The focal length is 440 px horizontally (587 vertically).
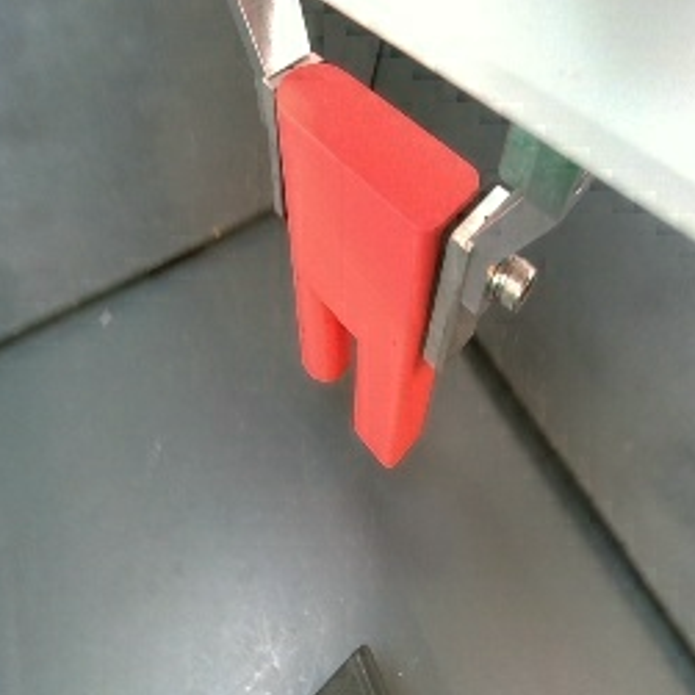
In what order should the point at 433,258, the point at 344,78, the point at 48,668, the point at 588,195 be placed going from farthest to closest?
the point at 588,195 → the point at 48,668 → the point at 344,78 → the point at 433,258

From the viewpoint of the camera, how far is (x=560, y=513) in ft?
0.699

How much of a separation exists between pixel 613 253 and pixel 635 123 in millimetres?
170

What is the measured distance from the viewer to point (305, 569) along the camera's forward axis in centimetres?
20.0

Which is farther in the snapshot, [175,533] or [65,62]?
[65,62]

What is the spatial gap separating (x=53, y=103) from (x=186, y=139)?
71 millimetres

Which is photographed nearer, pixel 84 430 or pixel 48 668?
pixel 48 668

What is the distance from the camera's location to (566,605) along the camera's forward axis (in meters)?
0.195

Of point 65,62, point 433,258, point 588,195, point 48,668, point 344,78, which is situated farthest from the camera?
point 65,62

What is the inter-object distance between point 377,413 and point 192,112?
0.630 ft

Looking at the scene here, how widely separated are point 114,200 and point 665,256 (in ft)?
0.953

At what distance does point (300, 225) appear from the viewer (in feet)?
0.500

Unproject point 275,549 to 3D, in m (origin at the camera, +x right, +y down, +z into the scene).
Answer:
(-0.034, 0.072, 0.203)

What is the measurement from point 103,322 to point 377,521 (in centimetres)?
18.6

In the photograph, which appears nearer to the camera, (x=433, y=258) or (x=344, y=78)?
(x=433, y=258)

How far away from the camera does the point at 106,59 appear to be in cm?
24.4

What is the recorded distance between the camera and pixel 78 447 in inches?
8.82

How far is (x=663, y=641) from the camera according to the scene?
18.9 cm

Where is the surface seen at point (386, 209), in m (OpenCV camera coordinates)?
(0.010, -0.027, 0.115)

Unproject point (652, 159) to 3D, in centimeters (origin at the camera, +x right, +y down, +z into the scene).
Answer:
(4.3, -2.0, 6.2)

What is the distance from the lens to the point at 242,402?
23.7 cm

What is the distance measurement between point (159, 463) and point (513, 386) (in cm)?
18.7

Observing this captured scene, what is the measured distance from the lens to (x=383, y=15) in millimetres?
84
